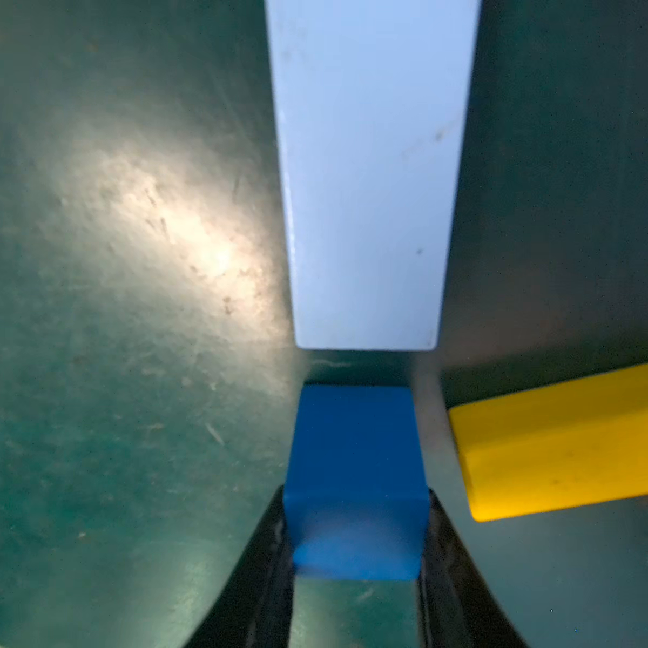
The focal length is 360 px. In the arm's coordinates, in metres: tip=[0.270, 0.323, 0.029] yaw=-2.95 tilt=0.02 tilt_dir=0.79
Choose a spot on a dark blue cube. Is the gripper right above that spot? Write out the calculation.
Dark blue cube: at (357, 484)
Where the gripper would land: (356, 526)
Offset right in the image ≈ -0.001 m
Offset up in the image ≈ 0.027 m
Image right, in the arm's axes = (cos(yaw), sin(yaw)) = (cos(-2.95), sin(-2.95)) = (-0.982, -0.190)
Image up, in the arm's axes = (-sin(yaw), cos(yaw)) = (0.190, -0.982)
Move = offset right · image right + offset up · image up = -0.001 · (-0.982, -0.190) + 0.027 · (0.190, -0.982) = (0.006, -0.026) m
Target = tip + move = (0.270, 0.323) + (0.006, -0.026) = (0.276, 0.297) m
Length of the move = √(0.006² + (-0.026)²) = 0.027 m
Lined up (within 0.02 m)? 0.027 ≥ 0.02, so no
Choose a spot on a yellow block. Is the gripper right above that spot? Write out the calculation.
Yellow block: at (616, 435)
Where the gripper would land: (356, 526)
Offset right in the image ≈ 0.059 m
Offset up in the image ≈ 0.028 m
Image right, in the arm's axes = (cos(yaw), sin(yaw)) = (cos(-2.95), sin(-2.95)) = (-0.982, -0.190)
Image up, in the arm's axes = (-sin(yaw), cos(yaw)) = (0.190, -0.982)
Move = offset right · image right + offset up · image up = 0.059 · (-0.982, -0.190) + 0.028 · (0.190, -0.982) = (-0.053, -0.039) m
Target = tip + move = (0.270, 0.323) + (-0.053, -0.039) = (0.217, 0.284) m
Length of the move = √((-0.053)² + (-0.039)²) = 0.066 m
Lined up (within 0.02 m)? 0.066 ≥ 0.02, so no
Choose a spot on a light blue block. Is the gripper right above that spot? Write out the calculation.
Light blue block: at (371, 61)
Where the gripper would land: (356, 526)
Offset right in the image ≈ -0.001 m
Offset up in the image ≈ 0.096 m
Image right, in the arm's axes = (cos(yaw), sin(yaw)) = (cos(-2.95), sin(-2.95)) = (-0.982, -0.190)
Image up, in the arm's axes = (-sin(yaw), cos(yaw)) = (0.190, -0.982)
Move = offset right · image right + offset up · image up = -0.001 · (-0.982, -0.190) + 0.096 · (0.190, -0.982) = (0.019, -0.094) m
Target = tip + move = (0.270, 0.323) + (0.019, -0.094) = (0.289, 0.229) m
Length of the move = √(0.019² + (-0.094)²) = 0.096 m
Lined up (within 0.02 m)? 0.096 ≥ 0.02, so no
